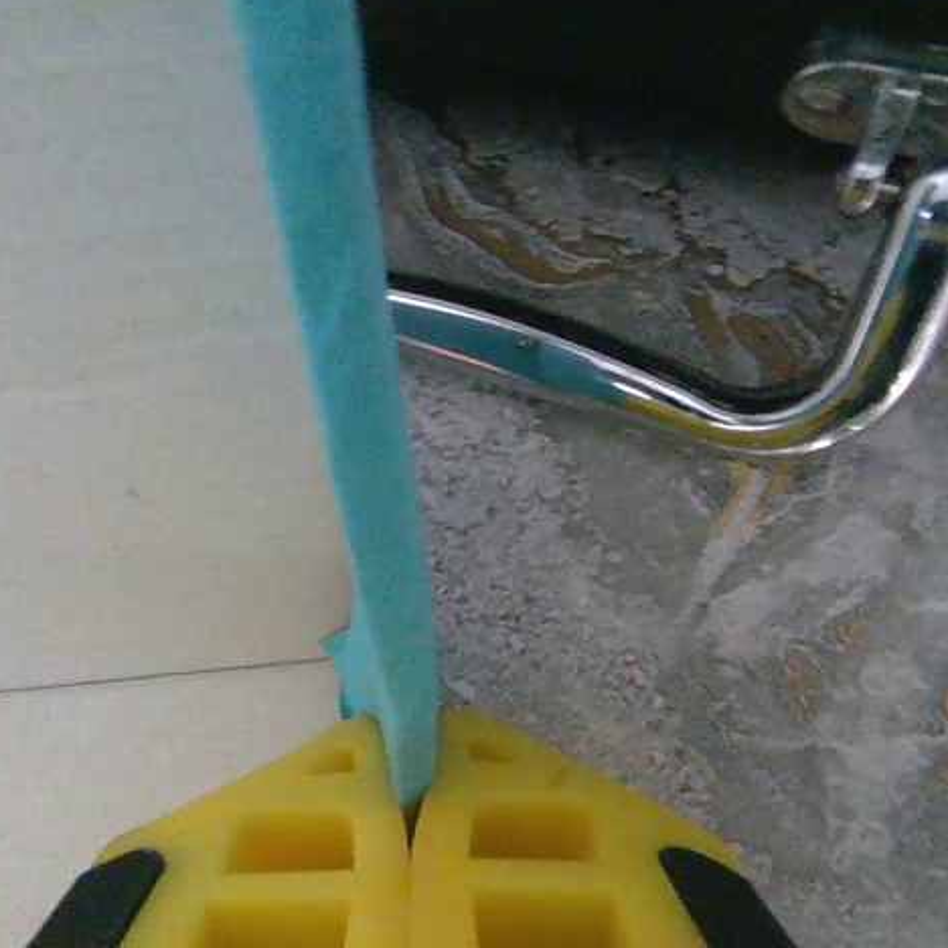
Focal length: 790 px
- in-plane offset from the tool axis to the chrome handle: right 5.3 centimetres / up 5.9 centimetres
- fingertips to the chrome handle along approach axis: 1.2 centimetres
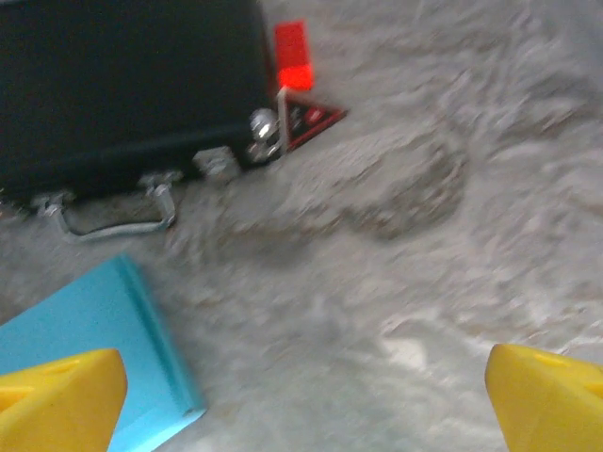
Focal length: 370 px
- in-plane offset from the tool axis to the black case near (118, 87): left 14.9 centimetres / up 4.8 centimetres
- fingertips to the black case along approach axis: 24.6 centimetres
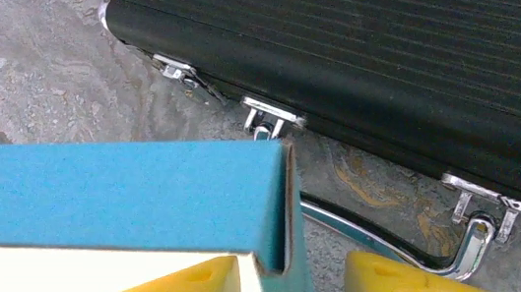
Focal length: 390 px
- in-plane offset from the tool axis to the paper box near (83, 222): left 3.4 centimetres / up 3.2 centimetres
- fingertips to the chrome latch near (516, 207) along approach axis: 3.4 centimetres
